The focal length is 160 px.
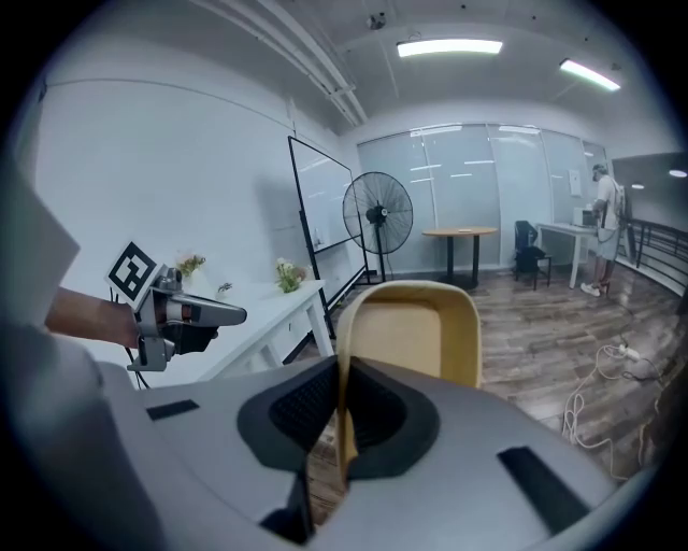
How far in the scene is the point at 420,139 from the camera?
202.3cm

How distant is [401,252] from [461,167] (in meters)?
1.754

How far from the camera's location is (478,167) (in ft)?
6.040

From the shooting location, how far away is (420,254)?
267.8 centimetres

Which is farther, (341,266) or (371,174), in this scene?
(341,266)

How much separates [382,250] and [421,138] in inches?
85.81

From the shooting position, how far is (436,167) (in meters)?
2.102

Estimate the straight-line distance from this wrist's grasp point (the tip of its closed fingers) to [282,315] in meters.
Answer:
0.450

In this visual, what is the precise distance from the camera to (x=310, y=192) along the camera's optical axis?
1.160 metres

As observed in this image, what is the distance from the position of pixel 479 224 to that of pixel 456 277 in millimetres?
983

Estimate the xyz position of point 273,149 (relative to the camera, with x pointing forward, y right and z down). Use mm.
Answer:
(1146, -646, -1127)

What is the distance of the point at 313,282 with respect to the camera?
2.448 feet

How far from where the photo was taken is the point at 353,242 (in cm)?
265.2

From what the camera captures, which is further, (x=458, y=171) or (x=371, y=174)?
(x=458, y=171)

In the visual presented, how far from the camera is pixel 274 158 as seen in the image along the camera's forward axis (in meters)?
1.169

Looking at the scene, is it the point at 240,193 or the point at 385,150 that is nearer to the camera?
the point at 240,193

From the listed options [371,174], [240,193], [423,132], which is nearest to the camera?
[240,193]

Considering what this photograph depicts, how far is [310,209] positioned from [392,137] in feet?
7.624

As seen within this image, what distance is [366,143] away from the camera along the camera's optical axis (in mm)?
2343

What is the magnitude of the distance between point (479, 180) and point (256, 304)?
324.2 cm

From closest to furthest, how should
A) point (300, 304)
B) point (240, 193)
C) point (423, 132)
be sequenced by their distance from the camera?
point (300, 304) < point (240, 193) < point (423, 132)

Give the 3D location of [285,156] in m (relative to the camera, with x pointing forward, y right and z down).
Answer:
(1.283, -0.582, -1.140)

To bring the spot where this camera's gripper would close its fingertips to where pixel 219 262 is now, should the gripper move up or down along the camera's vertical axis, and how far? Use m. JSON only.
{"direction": "up", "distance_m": 0.137}

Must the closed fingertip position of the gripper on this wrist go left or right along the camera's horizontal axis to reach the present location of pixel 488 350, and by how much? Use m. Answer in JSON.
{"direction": "right", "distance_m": 1.067}

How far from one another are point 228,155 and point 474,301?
260.1 centimetres

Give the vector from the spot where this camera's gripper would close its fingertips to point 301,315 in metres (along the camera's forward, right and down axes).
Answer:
(1.350, -0.413, 0.315)

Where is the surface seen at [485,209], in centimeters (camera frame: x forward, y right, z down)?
(202.4, 223.0, -107.9)
